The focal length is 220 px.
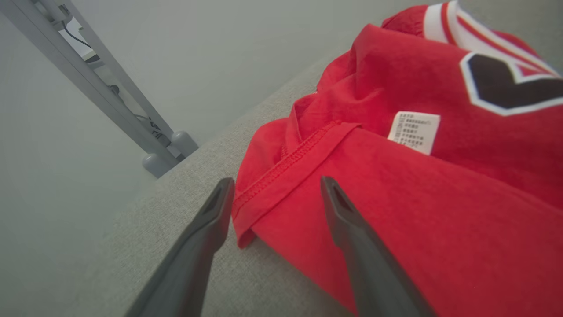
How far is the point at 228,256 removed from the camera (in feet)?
0.451

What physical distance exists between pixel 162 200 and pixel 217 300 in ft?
0.354

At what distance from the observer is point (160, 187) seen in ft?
0.667

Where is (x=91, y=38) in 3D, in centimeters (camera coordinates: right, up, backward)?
(-28.9, 19.3, -30.8)

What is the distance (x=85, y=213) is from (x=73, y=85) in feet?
0.824

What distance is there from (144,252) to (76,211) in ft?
1.282

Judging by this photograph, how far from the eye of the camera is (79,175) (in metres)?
0.379

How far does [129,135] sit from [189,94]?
14.4cm

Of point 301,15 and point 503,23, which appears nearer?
point 503,23

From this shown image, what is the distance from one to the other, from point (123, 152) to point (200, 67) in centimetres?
23.1

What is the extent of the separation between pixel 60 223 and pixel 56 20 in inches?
13.79

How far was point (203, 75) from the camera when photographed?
45.1 centimetres

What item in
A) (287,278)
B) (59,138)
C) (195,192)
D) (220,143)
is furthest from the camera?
(59,138)

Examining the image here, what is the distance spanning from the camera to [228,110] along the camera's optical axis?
21.12 inches

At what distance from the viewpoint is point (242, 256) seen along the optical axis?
5.33 inches

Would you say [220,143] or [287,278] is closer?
[287,278]

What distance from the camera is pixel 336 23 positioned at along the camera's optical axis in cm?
60.6

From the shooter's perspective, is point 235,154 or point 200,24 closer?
point 235,154

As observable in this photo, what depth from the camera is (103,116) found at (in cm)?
36.8

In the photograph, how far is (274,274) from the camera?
0.409ft

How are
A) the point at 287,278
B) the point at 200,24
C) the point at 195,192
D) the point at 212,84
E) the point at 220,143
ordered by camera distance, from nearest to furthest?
the point at 287,278
the point at 195,192
the point at 220,143
the point at 200,24
the point at 212,84

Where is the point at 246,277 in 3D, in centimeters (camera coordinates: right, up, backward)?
(-2.1, -6.6, -12.7)

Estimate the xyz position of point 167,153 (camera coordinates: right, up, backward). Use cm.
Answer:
(-25.9, 2.9, -48.1)
